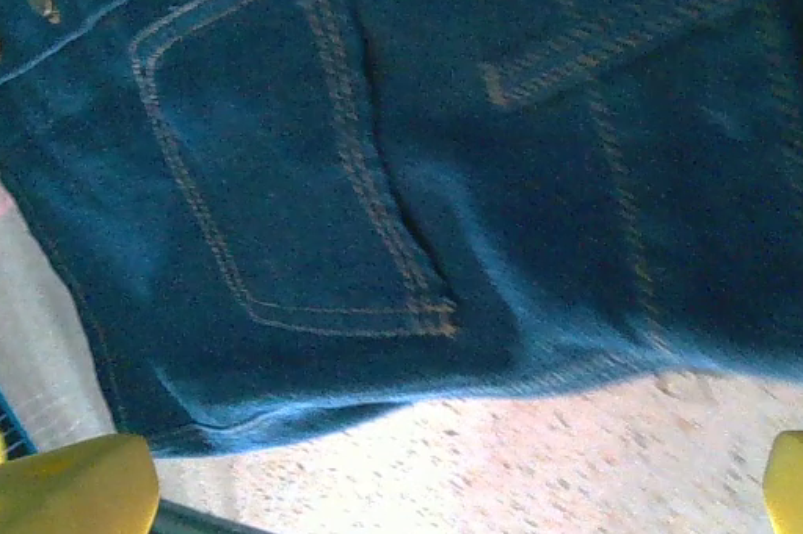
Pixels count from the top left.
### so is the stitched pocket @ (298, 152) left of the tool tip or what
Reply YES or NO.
YES

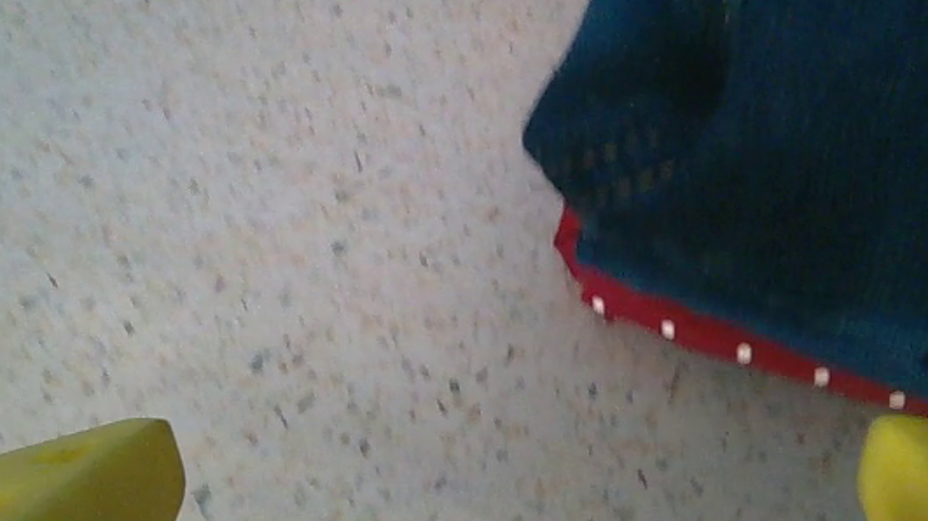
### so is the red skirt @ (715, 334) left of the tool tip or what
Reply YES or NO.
NO

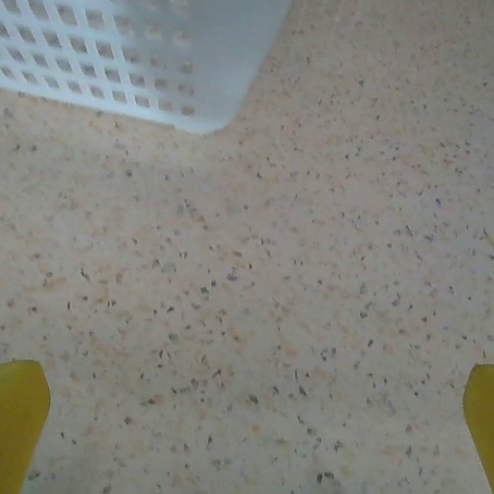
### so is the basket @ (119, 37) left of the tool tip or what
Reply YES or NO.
YES

